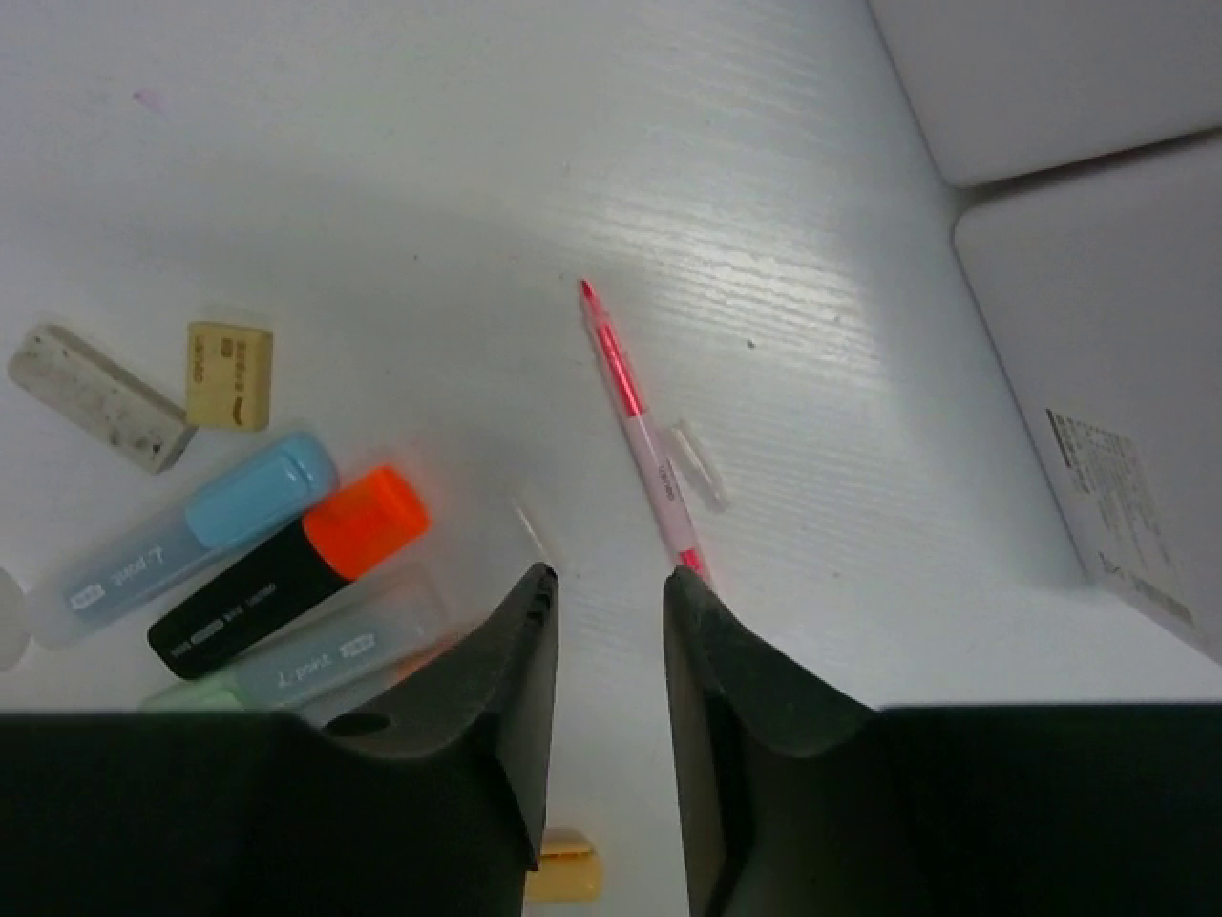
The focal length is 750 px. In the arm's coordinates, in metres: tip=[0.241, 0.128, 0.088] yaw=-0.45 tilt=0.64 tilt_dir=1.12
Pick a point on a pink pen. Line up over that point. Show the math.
Pink pen: pixel (669, 505)
Going straight down, the gripper lands at: (613, 472)
Offset right in the image: about 0.018 m
Offset up in the image: about -0.010 m
Image right, in the arm's axes = (cos(yaw), sin(yaw)) = (cos(-0.45), sin(-0.45)) = (0.900, -0.435)
Image up, in the arm's axes = (-sin(yaw), cos(yaw)) = (0.435, 0.900)
Move = offset right * image right + offset up * image up = 0.018 * (0.900, -0.435) + (-0.010) * (0.435, 0.900) = (0.012, -0.017) m
Target = tip + move = (0.241, 0.128) + (0.012, -0.017) = (0.253, 0.111) m
Distance to move = sqrt(0.012^2 + (-0.017)^2) = 0.021 m
Lined up already (within 0.02 m)? 0.021 >= 0.02, so no
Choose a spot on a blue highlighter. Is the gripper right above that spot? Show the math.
Blue highlighter: pixel (287, 476)
Going straight down, the gripper lands at: (613, 472)
Offset right in the image: about -0.101 m
Offset up in the image: about 0.003 m
Image right, in the arm's axes = (cos(yaw), sin(yaw)) = (cos(-0.45), sin(-0.45)) = (0.900, -0.435)
Image up, in the arm's axes = (-sin(yaw), cos(yaw)) = (0.435, 0.900)
Move = offset right * image right + offset up * image up = -0.101 * (0.900, -0.435) + 0.003 * (0.435, 0.900) = (-0.090, 0.047) m
Target = tip + move = (0.241, 0.128) + (-0.090, 0.047) = (0.151, 0.175) m
Distance to move = sqrt((-0.090)^2 + 0.047^2) = 0.102 m
Lined up (within 0.02 m)? 0.102 >= 0.02, so no
